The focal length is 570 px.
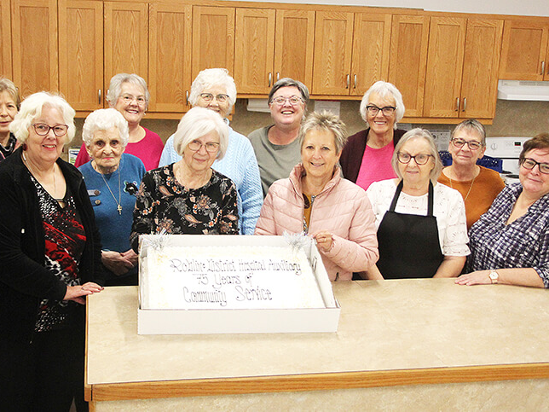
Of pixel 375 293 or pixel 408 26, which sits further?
pixel 408 26

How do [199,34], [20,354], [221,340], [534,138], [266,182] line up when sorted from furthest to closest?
[199,34] → [266,182] → [534,138] → [20,354] → [221,340]

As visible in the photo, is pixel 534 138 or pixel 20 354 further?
pixel 534 138

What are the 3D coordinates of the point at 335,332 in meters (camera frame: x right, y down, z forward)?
(0.17, 0.36, 1.63)

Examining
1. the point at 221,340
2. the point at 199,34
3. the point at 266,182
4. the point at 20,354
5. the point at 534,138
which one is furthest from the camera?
the point at 199,34

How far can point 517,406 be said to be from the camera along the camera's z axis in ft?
5.17

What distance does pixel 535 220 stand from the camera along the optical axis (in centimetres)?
211

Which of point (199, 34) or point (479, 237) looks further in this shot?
point (199, 34)

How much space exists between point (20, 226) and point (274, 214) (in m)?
0.85

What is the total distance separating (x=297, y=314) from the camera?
5.14ft

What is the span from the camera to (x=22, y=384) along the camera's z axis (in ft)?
6.06

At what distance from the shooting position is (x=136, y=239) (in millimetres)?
1960

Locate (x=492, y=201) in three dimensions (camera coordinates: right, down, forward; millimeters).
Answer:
(955, -19, 2529)

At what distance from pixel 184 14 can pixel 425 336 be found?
11.2ft

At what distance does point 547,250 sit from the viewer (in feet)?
6.79

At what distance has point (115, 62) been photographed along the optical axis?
427cm

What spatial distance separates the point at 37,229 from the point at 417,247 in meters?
1.38

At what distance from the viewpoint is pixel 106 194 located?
2304mm

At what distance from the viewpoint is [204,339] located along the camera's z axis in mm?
1544

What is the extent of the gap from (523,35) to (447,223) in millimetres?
3373

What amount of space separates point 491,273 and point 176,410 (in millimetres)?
1275

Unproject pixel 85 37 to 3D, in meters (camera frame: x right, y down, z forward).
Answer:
(-1.40, -1.25, 4.20)

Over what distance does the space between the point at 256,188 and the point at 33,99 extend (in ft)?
3.31
